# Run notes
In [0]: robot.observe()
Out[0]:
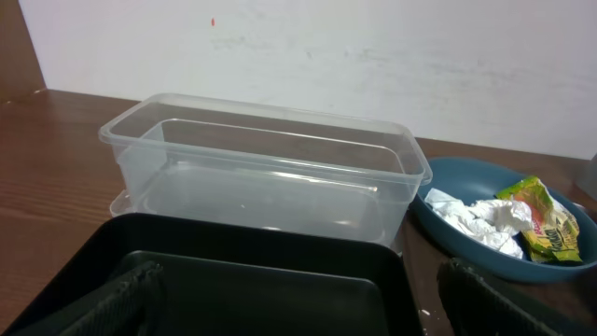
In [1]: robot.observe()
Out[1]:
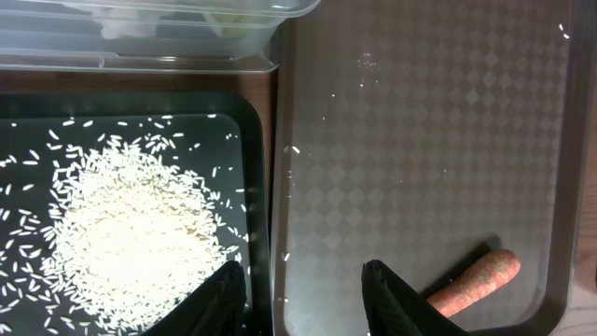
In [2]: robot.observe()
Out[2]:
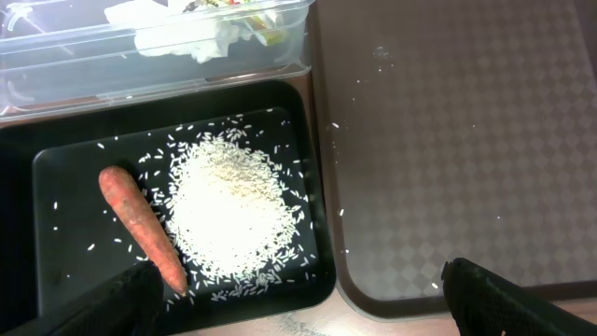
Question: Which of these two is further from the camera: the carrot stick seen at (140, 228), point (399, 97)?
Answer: point (399, 97)

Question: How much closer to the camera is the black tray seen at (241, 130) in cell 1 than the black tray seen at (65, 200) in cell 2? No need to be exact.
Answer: 6 cm

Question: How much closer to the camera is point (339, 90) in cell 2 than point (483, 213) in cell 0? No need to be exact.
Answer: 7 cm

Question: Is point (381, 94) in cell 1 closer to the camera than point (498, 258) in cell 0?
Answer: yes

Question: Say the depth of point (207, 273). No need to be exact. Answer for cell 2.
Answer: 27 cm

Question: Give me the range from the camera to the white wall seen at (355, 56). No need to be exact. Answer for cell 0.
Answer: 56 cm

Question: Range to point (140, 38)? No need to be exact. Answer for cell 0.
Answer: 58 cm

